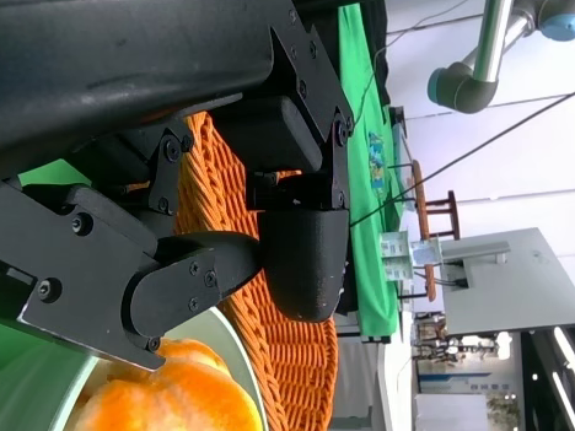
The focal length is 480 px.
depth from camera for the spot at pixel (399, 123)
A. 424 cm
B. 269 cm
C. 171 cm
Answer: C
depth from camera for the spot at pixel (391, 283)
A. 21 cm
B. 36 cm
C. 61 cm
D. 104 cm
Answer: D
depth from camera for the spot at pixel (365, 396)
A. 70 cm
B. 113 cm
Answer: B
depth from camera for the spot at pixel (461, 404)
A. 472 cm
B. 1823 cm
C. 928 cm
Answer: A
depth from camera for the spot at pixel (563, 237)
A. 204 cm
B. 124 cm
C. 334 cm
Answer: A
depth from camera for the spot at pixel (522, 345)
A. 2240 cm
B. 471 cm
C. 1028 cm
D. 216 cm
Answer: B
